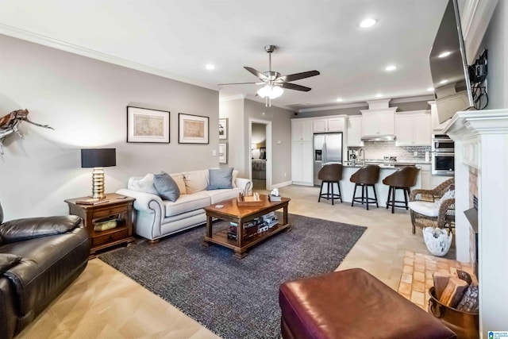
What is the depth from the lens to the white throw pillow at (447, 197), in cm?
302.0
